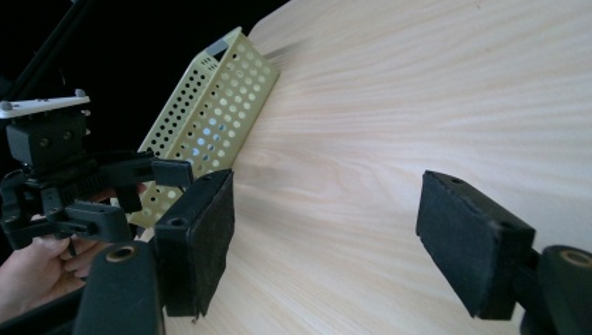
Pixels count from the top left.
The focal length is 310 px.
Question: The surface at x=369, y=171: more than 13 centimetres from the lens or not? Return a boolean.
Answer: True

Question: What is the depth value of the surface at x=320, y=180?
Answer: 27.0 centimetres.

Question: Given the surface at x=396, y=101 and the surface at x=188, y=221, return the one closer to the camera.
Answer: The surface at x=188, y=221.

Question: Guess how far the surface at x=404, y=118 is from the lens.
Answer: 23.2 centimetres.

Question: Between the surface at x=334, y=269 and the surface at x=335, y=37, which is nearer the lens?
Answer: The surface at x=334, y=269.

